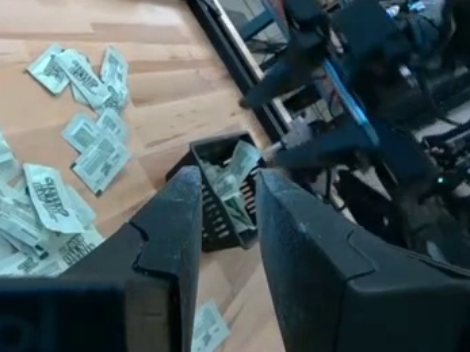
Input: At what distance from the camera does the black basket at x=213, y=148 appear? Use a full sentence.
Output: From the lens, the black basket is about 484 millimetres away.
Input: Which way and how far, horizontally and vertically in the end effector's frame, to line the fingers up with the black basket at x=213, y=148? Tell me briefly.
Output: It's 10 millimetres right and 144 millimetres down.
